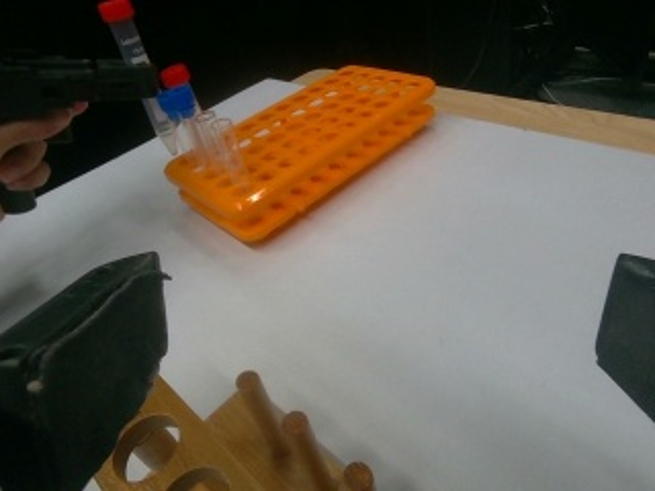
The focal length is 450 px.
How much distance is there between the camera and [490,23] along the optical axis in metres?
1.382

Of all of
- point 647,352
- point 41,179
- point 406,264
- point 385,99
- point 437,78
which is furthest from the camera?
point 437,78

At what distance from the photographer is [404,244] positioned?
326mm

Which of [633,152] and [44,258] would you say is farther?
[44,258]

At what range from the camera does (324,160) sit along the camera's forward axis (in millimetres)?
360

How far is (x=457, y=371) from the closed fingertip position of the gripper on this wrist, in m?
0.154

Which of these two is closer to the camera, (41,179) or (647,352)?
(647,352)

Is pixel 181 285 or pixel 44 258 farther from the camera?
pixel 44 258

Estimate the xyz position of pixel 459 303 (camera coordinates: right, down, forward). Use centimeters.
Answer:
(8.2, 3.6, 27.4)

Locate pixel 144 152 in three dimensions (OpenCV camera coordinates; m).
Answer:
(-0.224, -0.114, 0.548)

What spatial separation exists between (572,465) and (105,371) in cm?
20.5

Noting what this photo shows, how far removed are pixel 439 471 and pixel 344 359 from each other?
0.263 feet

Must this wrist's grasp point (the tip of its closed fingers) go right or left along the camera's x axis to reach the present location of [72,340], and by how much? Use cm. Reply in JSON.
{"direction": "left", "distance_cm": 4.6}

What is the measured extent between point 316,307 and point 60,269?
249 millimetres

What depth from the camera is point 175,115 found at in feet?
1.104

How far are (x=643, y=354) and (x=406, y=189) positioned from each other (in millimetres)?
310

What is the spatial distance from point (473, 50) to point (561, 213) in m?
1.328

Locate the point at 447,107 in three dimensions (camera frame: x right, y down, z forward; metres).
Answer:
(0.139, -0.160, 0.510)

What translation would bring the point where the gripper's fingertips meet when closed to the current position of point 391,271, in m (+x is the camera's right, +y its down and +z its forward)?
(0.034, 0.011, 0.196)

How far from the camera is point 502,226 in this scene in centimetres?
31.9

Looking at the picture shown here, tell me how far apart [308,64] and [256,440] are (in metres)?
1.436

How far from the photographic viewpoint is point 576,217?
0.309m

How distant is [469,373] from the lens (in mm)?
238

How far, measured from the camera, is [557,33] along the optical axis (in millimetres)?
1717

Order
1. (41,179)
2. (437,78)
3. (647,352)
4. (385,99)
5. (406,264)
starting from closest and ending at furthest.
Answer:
(647,352)
(406,264)
(41,179)
(385,99)
(437,78)

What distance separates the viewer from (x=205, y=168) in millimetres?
373

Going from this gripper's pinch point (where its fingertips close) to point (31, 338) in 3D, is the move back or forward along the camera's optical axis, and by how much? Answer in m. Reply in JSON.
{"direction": "back", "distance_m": 0.052}
